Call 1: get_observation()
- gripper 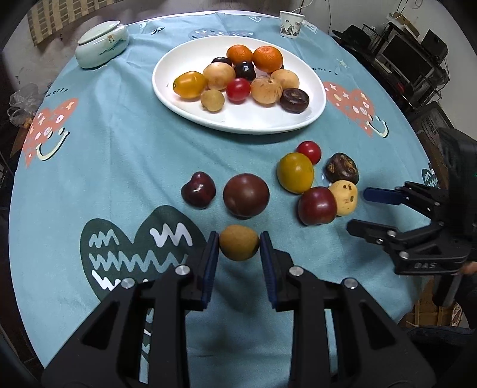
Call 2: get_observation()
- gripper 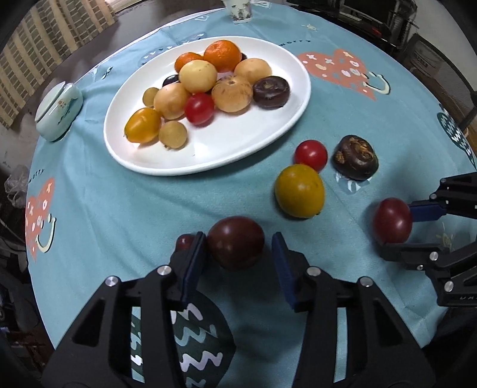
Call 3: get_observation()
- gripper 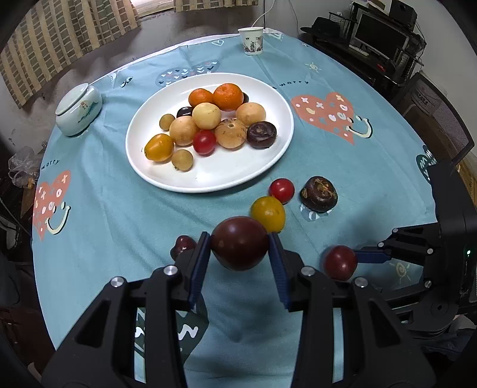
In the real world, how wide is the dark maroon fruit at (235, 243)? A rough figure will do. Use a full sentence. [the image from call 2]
A gripper closing on the dark maroon fruit at (235, 243) needs an opening of about 4 centimetres.
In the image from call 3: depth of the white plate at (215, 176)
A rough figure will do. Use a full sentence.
The depth of the white plate at (215, 176) is 23 centimetres.
